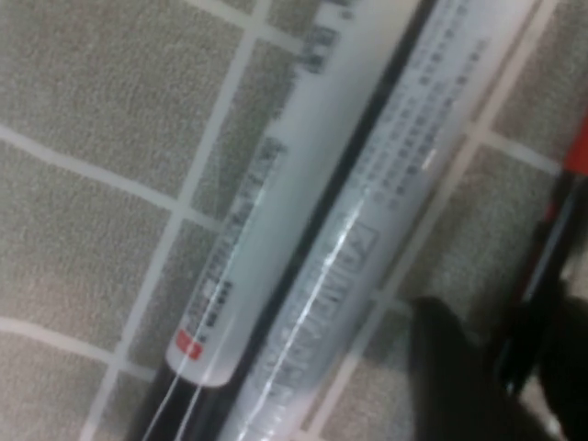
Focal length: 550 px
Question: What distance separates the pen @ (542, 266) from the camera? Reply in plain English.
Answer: 122 millimeters.

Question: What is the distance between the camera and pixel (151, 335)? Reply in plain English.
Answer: It's about 135 millimeters away.

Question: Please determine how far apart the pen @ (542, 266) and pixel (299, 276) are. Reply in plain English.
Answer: Best guess: 53 millimeters.

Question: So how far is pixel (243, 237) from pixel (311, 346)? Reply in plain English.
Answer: That's roughly 28 millimeters.

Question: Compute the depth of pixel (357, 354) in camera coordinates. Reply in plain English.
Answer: Somewhere near 132 millimeters.

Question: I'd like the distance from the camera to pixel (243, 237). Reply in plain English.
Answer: Roughly 113 millimeters from the viewpoint.

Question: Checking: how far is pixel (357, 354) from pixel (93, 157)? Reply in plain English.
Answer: approx 76 millimeters

